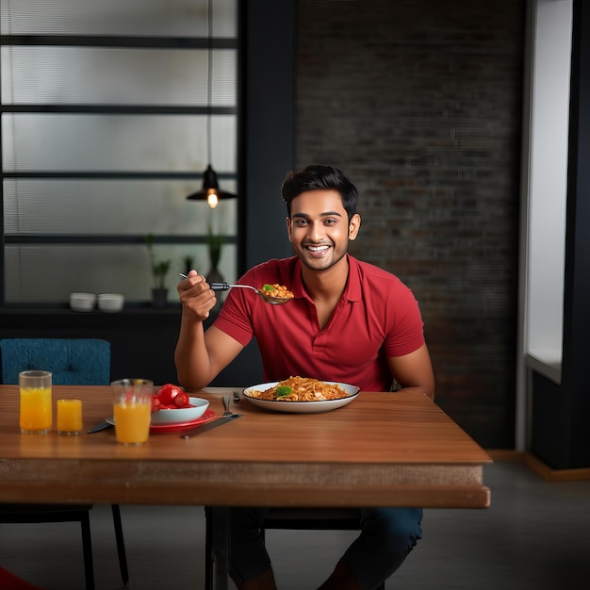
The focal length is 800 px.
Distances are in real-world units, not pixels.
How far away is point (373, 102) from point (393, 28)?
432 millimetres

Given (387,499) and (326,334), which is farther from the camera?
(326,334)

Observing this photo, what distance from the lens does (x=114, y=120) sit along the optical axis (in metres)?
4.43

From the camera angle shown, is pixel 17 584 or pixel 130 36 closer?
pixel 17 584

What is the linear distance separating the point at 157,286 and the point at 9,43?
154 centimetres

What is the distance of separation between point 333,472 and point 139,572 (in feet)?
5.53

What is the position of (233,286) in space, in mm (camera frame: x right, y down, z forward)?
(-180, -23, 2330)

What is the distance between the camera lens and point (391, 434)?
177 centimetres

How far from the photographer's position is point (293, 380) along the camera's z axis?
2119mm

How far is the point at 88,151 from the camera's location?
4422 mm

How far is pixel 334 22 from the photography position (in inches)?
181

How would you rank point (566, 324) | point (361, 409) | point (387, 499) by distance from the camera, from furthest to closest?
1. point (566, 324)
2. point (361, 409)
3. point (387, 499)

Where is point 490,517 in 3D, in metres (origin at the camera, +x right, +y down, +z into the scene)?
(0.87, 1.00, 3.57)

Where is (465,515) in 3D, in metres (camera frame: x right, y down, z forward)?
(0.77, 1.00, 3.61)

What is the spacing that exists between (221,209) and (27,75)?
128cm

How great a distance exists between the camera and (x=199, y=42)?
437 centimetres

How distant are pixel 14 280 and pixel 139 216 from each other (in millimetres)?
771

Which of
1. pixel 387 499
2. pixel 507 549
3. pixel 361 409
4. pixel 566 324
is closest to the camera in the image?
pixel 387 499

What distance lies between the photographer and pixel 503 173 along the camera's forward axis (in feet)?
15.3

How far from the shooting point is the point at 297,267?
2564mm

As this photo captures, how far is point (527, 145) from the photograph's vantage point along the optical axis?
4523mm

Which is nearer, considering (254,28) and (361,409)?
(361,409)

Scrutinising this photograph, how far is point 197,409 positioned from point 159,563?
1.46m
